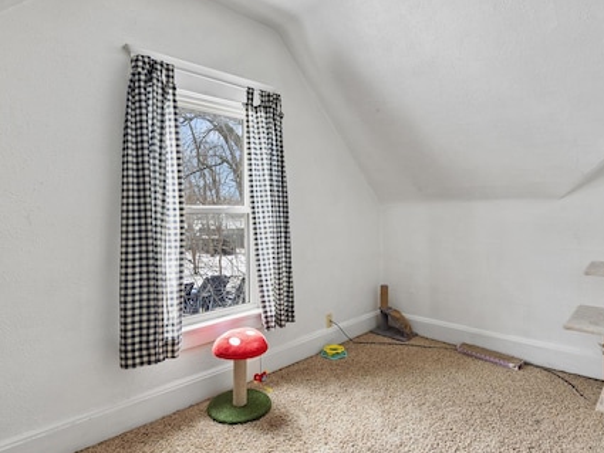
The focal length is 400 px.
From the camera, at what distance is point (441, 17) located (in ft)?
6.48

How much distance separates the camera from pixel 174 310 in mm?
2072

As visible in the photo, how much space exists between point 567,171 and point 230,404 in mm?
2416

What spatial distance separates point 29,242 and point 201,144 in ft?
3.36

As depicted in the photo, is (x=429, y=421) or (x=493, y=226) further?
(x=493, y=226)

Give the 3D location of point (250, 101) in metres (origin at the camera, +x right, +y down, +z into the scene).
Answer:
(-0.31, -0.78, 2.50)

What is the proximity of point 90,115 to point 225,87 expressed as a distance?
2.52ft

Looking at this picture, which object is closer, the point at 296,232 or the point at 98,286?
the point at 98,286

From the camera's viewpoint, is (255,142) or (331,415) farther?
(255,142)

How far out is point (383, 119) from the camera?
278 centimetres

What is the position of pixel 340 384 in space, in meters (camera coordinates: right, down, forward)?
(0.25, 0.98, 2.48)

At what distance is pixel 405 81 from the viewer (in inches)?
94.8

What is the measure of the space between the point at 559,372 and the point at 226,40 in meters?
2.98

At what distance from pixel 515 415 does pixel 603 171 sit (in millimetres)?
1550

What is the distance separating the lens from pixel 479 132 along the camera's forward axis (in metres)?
2.46

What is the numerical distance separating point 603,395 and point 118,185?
2759 mm

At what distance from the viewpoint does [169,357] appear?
81.3 inches

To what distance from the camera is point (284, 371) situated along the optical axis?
270 cm

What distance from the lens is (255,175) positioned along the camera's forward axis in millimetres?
2500

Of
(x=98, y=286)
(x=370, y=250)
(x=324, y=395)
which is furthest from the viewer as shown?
(x=370, y=250)

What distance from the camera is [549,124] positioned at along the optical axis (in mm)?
2175

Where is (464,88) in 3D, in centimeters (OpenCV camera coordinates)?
(95, -80, 225)

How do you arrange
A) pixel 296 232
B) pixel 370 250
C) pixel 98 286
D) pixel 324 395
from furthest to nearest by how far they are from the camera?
pixel 370 250 → pixel 296 232 → pixel 324 395 → pixel 98 286
